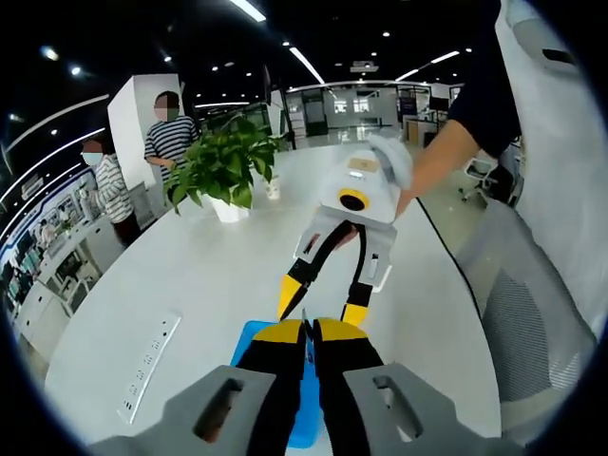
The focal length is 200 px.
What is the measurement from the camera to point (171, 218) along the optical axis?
81.7 centimetres

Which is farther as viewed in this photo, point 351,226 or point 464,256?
point 464,256

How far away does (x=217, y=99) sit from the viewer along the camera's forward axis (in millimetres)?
4067

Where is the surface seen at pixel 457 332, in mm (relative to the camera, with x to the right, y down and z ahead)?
(238, 165, 223)

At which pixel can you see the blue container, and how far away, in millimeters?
[245,336], 246 millimeters

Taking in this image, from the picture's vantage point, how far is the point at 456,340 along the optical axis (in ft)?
0.694

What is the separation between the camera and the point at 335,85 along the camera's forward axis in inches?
188.88

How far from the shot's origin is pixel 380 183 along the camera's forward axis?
0.154m

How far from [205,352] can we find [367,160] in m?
0.370

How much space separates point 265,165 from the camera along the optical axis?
571mm

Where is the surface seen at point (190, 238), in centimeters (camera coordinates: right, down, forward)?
(-40.9, 3.5, 61.3)

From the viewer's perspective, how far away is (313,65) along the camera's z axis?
3825 mm

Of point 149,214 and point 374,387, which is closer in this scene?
point 374,387

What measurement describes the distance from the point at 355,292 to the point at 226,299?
0.295 metres

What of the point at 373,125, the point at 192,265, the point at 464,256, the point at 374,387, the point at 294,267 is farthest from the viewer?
the point at 373,125

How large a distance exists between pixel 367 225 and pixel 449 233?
1994 millimetres

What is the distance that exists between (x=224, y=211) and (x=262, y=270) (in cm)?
31.7

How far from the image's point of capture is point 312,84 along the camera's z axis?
4838 millimetres
